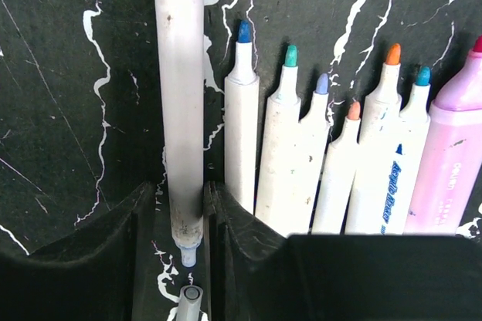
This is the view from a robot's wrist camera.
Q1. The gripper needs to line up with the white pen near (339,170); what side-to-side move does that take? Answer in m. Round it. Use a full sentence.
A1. The side offset from the fingertips to the white pen near (339,170) works out to 0.07 m to the right.

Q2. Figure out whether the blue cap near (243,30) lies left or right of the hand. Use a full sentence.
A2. In the photo, the blue cap near (243,30) is found to the right of the gripper.

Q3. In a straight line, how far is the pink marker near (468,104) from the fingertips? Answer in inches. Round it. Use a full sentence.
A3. The pink marker near (468,104) lies roughly 5 in from the fingertips.

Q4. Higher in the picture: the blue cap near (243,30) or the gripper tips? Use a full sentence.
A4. In the picture, the blue cap near (243,30) appears higher than the gripper tips.

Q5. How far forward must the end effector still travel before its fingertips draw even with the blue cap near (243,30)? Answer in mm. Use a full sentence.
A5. Along the gripper's pointing direction, the blue cap near (243,30) lies ahead of the fingertips by 21 mm.

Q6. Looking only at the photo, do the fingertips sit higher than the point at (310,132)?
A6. No.

